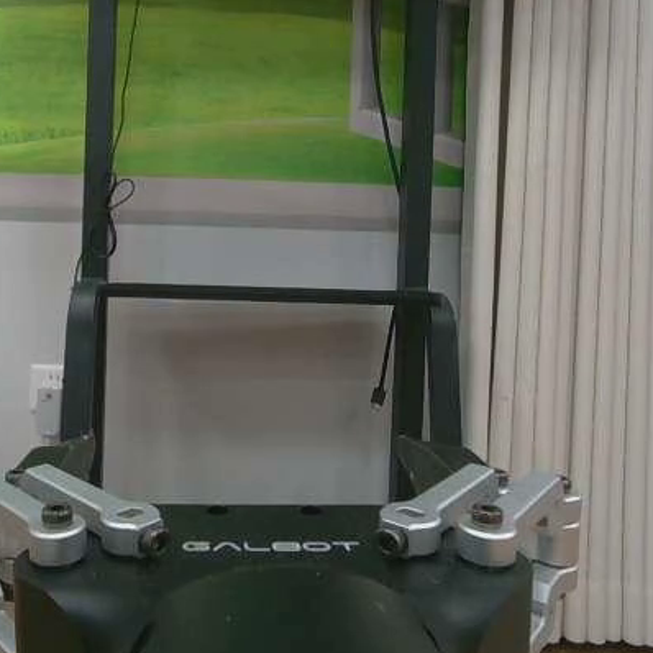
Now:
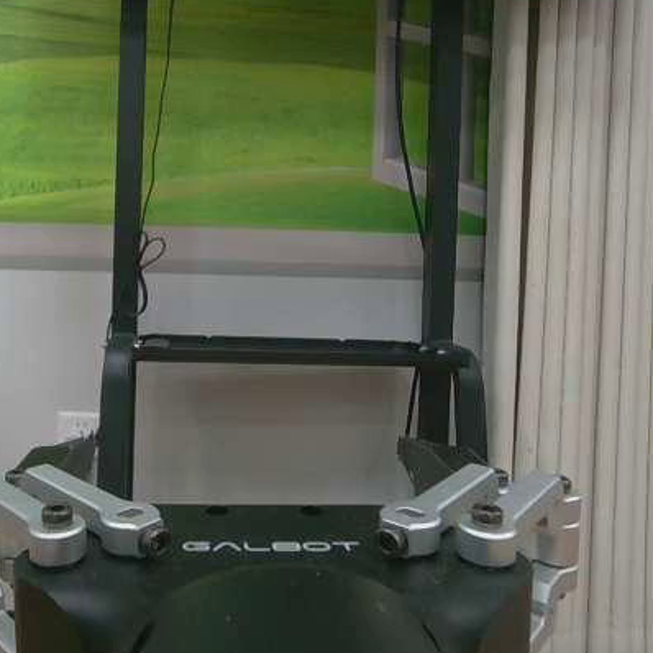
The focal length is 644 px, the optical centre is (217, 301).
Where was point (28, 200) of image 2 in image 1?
[1, 150]
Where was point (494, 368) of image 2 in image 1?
[470, 316]
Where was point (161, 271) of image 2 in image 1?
[133, 222]
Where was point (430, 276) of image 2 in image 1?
[406, 225]
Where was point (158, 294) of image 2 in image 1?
[129, 244]
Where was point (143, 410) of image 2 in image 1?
[116, 363]
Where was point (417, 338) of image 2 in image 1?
[392, 287]
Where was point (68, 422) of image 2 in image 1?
[40, 375]
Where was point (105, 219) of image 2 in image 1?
[77, 167]
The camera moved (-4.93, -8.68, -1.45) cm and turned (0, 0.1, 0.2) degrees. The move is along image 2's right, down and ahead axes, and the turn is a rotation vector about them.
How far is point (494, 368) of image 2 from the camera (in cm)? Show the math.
Match in image 1: (470, 316)
Lens distortion: small
Without the rotation = (470, 316) rotated by (0, -0.1, -0.2) degrees = (469, 315)
Shift in y = 315 − 368 = -53 px
Pixels from centre = 315 − 301 = 14 px
Depth = (focal length × move down − pixels from centre × move ahead) ÷ shift = (644 × (-8.68) − 14 × (-1.45)) ÷ (-53) = (-5589.92 − (-20.3)) ÷ (-53) = -5569.62 ÷ (-53) = 105.1 cm
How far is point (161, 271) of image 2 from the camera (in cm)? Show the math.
Match in image 1: (133, 222)
Lens distortion: small
Without the rotation = (133, 222) rotated by (0, -0.1, -0.2) degrees = (132, 222)
Shift in y = 222 − 271 = -49 px
Pixels from centre = 222 − 301 = -79 px
Depth = (focal length × move down − pixels from centre × move ahead) ÷ shift = (644 × (-8.68) − (-79) × (-1.45)) ÷ (-49) = (-5589.92 − 114.55) ÷ (-49) = -5704.47 ÷ (-49) = 116.4 cm
